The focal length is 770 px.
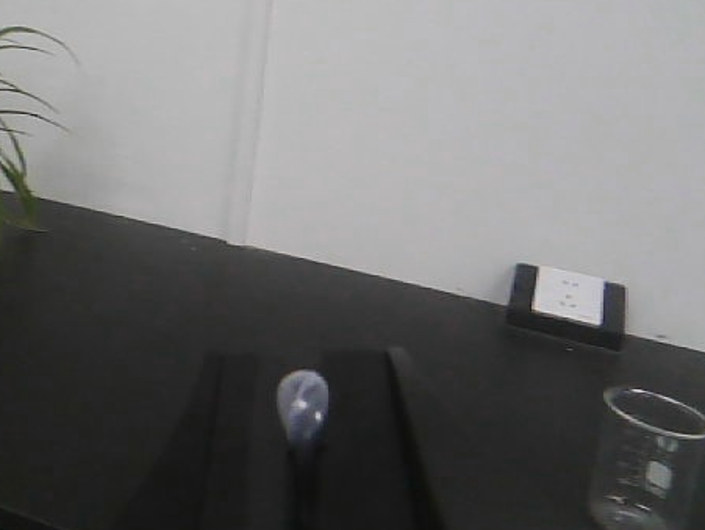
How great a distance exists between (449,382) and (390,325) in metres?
0.157

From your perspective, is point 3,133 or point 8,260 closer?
point 8,260

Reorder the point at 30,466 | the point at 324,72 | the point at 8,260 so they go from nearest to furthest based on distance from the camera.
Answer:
the point at 30,466
the point at 8,260
the point at 324,72

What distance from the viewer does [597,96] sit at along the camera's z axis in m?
1.066

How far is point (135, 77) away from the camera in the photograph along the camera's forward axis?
122.5 centimetres

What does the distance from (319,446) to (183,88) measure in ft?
3.884

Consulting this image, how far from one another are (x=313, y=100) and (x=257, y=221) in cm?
21.7

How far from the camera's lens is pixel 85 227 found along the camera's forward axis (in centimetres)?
119.1

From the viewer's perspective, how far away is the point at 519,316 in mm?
1083

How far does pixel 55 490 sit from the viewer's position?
1.833ft

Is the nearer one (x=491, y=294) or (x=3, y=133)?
(x=491, y=294)

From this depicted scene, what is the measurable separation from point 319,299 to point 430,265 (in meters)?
0.214

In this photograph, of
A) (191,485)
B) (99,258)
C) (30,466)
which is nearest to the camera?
(191,485)

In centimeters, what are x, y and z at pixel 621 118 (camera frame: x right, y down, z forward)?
(36.5, -20.1, 106.7)

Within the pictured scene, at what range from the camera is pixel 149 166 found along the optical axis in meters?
1.258

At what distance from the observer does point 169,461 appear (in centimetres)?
9.4

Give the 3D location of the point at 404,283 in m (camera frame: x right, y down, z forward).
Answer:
(0.078, 0.028, 1.188)

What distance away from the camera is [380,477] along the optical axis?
0.297ft

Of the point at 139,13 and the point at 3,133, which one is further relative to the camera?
the point at 3,133

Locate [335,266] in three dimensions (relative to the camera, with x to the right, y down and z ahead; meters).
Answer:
(-0.027, 0.002, 1.217)

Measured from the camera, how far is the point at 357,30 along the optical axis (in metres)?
1.120

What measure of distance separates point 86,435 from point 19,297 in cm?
31.1

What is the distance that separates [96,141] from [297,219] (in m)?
0.377
